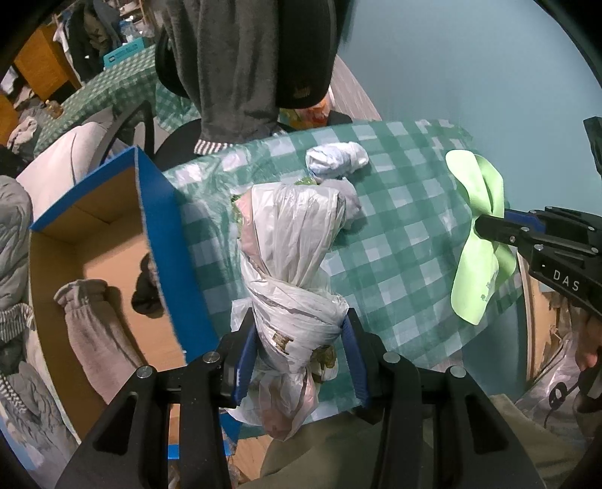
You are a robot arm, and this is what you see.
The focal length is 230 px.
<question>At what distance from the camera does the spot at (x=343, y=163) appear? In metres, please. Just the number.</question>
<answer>0.257</answer>
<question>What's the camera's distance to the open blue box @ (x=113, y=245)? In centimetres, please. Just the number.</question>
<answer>25.9</answer>
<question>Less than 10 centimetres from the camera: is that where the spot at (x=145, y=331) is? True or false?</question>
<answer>false</answer>
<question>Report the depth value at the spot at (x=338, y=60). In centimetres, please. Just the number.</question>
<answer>77.5</answer>
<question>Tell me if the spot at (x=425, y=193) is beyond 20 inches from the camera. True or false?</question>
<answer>false</answer>
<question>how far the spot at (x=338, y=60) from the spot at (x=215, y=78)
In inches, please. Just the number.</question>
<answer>27.6</answer>
